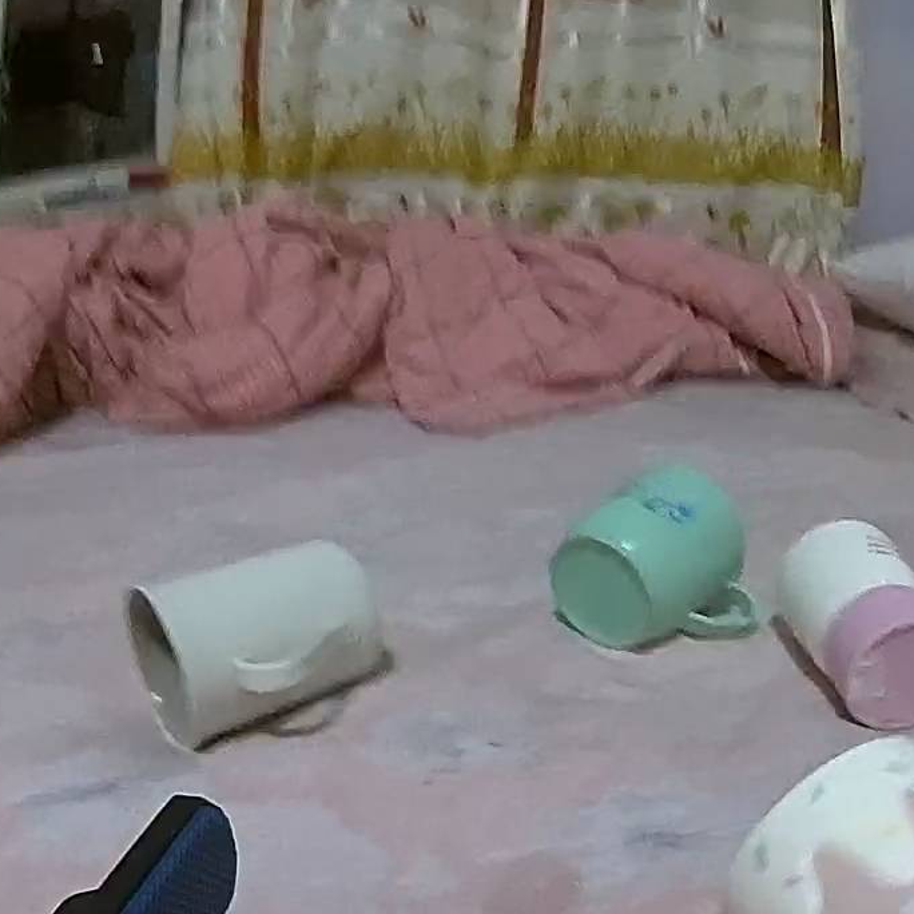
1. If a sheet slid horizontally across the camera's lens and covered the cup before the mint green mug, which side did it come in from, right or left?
left
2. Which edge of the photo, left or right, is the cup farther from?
right
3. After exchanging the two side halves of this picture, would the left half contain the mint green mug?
yes
